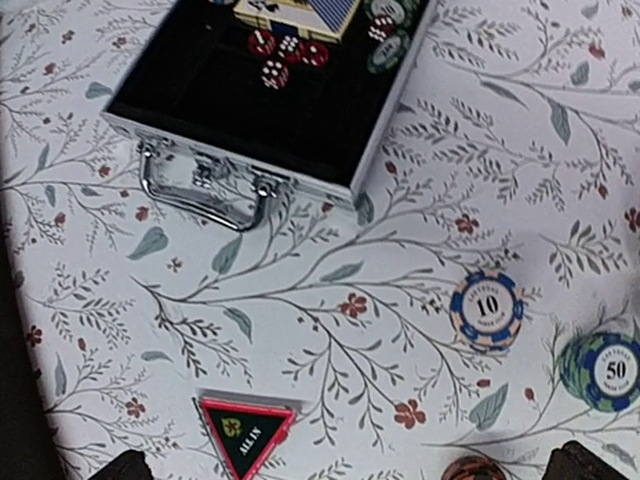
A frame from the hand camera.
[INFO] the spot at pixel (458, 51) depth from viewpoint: 13 inches
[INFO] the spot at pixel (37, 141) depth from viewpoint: 14 inches
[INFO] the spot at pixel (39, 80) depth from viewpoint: 15 inches
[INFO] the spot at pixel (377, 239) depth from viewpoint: 12 inches
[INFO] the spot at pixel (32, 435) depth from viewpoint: 11 inches
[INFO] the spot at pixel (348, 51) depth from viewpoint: 13 inches
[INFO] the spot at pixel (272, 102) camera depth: 13 inches
